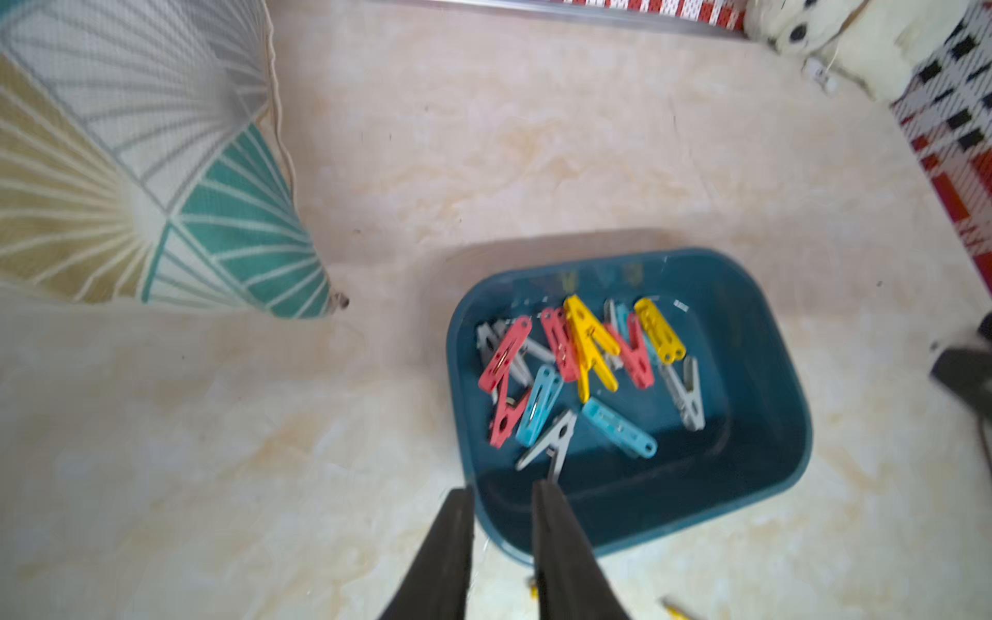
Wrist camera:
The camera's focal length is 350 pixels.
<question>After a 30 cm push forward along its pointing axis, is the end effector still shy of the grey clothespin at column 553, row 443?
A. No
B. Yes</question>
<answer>A. No</answer>
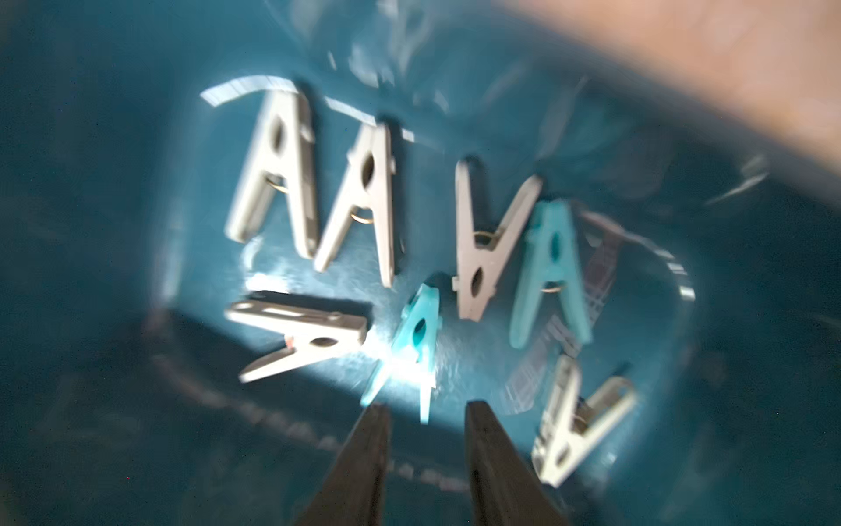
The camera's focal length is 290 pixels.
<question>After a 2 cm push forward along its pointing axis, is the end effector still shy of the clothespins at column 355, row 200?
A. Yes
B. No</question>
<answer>A. Yes</answer>
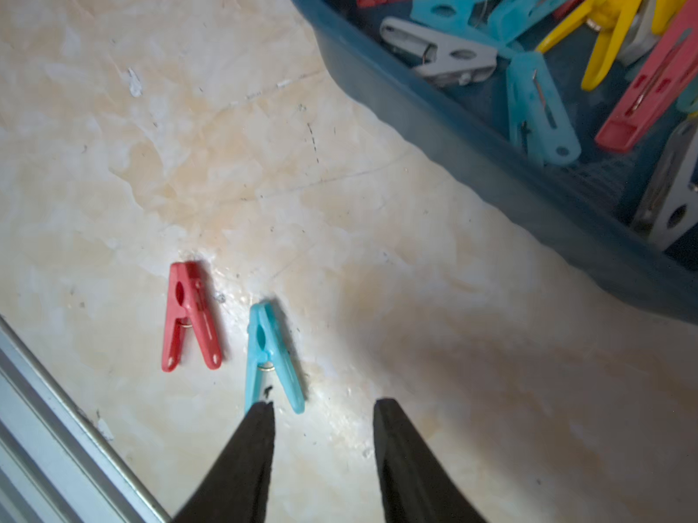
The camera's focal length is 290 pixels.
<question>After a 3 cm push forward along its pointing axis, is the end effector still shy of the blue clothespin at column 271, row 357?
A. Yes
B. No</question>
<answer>A. Yes</answer>
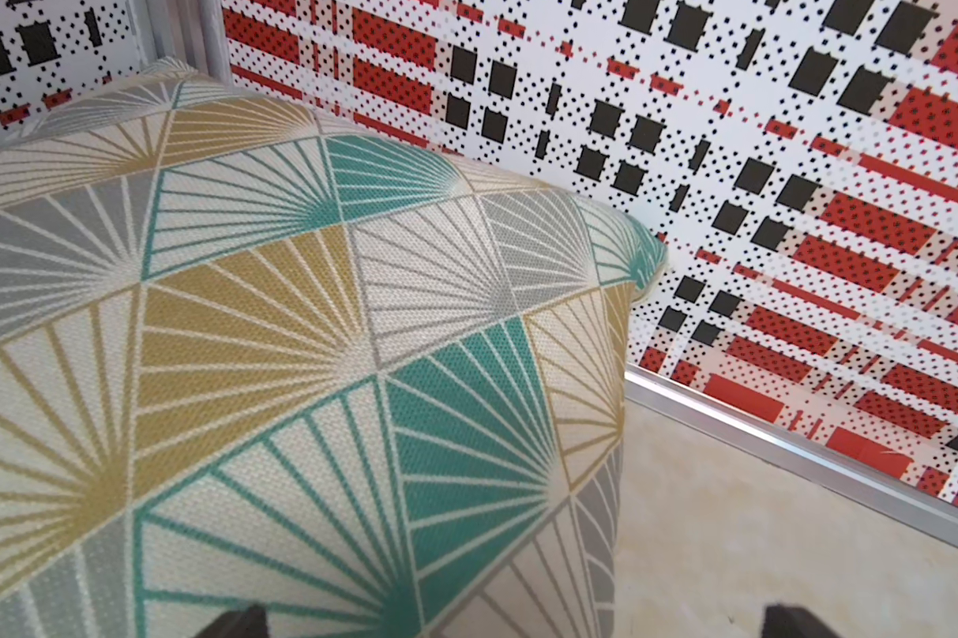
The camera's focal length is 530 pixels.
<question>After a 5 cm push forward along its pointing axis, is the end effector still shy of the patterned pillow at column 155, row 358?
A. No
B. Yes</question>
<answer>B. Yes</answer>
